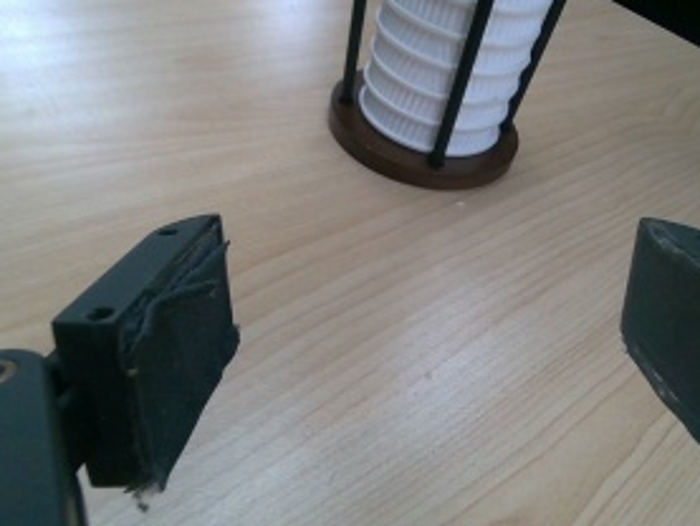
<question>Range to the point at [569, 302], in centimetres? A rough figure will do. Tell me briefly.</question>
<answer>Looks like 23 cm.</answer>
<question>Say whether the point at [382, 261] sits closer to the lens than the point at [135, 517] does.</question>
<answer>nope</answer>
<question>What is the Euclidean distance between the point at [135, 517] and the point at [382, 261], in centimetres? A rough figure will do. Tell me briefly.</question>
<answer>About 13 cm apart.</answer>
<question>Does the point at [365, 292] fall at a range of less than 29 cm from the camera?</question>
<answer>yep</answer>
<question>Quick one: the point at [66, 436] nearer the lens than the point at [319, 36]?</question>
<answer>yep</answer>
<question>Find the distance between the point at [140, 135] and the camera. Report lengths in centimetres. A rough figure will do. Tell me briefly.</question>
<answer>About 26 cm.</answer>
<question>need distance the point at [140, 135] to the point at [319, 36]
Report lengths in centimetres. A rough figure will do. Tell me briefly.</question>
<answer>About 16 cm.</answer>
